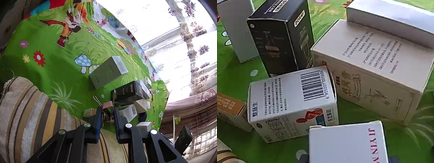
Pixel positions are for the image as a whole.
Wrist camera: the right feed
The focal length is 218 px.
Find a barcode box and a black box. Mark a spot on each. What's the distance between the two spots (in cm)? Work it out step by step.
Barcode box: pixel (294, 103), depth ≈ 15.6 cm
Black box: pixel (280, 39), depth ≈ 15.7 cm
Offset across the image ≈ 5.1 cm
Depth offset = 15.7 − 15.6 = 0.1 cm
Total distance = √(offset across the image² + depth offset²) = √(5.1² + 0.1²) = 5.1 cm
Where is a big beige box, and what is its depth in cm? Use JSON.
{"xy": [372, 68], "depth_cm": 15.9}
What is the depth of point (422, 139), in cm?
18.2
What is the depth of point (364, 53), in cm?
16.7
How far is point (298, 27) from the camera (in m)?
0.161
